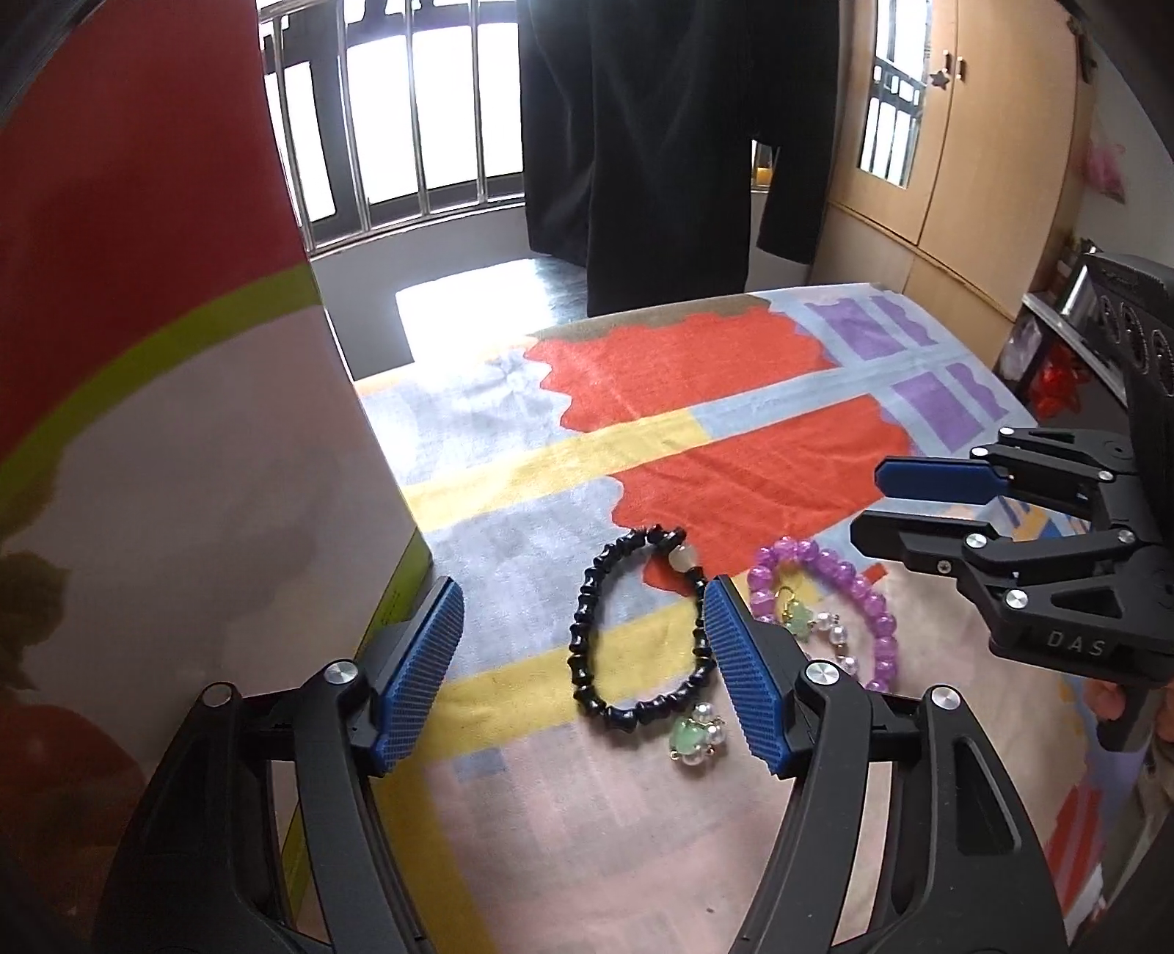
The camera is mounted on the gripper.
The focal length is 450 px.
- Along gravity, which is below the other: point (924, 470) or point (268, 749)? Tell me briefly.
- It's point (924, 470).
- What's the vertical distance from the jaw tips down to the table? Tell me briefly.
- I'd estimate 26 millimeters.
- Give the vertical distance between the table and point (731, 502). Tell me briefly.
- Its height is 0 millimeters.
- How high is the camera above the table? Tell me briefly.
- The camera is at 151 millimeters.
